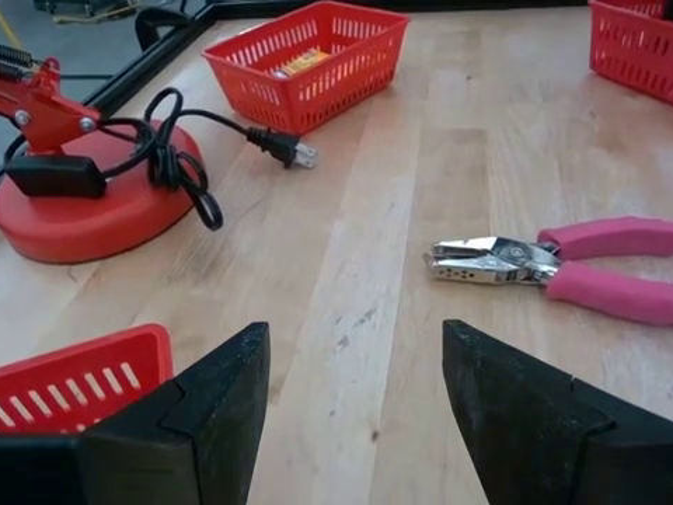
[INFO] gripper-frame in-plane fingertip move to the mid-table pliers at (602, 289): Right by 0.129 m and down by 0.033 m
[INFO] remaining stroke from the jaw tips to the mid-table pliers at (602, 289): 0.102 m
